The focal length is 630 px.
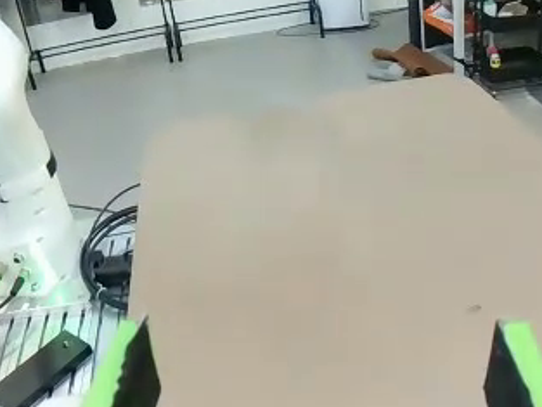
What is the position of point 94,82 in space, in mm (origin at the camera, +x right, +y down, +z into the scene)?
(-1135, -762, 3840)

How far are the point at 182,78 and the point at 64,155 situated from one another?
961 mm

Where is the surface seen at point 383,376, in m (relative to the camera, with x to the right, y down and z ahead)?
(0.100, 0.156, 0.542)

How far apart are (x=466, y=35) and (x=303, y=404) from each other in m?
2.863

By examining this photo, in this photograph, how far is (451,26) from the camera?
304.8 centimetres

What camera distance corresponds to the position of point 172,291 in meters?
0.690

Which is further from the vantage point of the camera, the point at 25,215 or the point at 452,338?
the point at 25,215

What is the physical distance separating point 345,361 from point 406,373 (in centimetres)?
5.8

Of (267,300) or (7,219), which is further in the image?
(7,219)

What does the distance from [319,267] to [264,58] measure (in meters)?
3.202

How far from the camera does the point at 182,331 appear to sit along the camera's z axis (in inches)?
24.91

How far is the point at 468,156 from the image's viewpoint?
0.837m

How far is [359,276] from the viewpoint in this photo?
658 millimetres

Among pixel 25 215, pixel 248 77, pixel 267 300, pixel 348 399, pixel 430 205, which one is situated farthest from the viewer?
pixel 248 77

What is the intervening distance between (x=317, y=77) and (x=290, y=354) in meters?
2.931

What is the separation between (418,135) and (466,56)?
2.403m

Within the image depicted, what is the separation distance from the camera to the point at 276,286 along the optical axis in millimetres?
664

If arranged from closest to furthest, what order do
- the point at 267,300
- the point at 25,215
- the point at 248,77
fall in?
1. the point at 267,300
2. the point at 25,215
3. the point at 248,77

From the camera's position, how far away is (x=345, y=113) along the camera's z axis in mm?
1004

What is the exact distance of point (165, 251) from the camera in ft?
2.483

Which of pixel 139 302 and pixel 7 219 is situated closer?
pixel 139 302

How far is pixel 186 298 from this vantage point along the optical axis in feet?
2.215

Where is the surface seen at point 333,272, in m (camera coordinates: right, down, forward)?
(0.067, 0.075, 0.671)
